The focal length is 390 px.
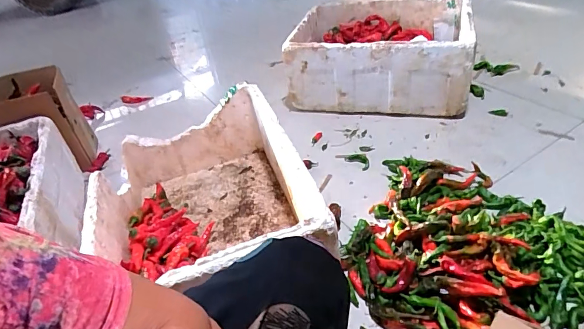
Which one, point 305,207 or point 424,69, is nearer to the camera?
point 305,207

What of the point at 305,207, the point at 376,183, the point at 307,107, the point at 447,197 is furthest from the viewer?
the point at 307,107

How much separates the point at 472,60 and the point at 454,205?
1.594 ft

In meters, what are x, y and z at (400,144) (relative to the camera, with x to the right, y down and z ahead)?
(0.332, -0.060, 1.197)

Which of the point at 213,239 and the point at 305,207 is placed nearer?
the point at 305,207

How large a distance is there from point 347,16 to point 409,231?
37.87 inches

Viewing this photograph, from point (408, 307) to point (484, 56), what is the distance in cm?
141.0

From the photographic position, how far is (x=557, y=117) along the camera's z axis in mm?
1238

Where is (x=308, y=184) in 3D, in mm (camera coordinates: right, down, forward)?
(33, 38, 760)

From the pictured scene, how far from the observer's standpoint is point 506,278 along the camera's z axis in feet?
2.385

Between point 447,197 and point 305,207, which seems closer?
point 305,207

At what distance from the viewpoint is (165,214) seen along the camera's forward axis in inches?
39.12

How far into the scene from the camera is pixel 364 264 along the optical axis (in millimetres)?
852

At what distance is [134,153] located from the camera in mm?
1140

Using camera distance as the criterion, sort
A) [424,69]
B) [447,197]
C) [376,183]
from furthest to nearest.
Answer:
[424,69] → [376,183] → [447,197]

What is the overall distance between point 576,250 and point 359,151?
23.31 inches

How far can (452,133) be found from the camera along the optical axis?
1.209m

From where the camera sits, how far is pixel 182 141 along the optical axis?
113.7cm

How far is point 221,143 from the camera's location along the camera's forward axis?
1174 millimetres

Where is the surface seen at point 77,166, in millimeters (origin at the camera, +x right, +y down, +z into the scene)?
(-701, 7, 1274)

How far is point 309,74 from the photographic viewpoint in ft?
4.241

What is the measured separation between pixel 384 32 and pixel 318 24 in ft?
0.891

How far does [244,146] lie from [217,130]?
9.7 centimetres
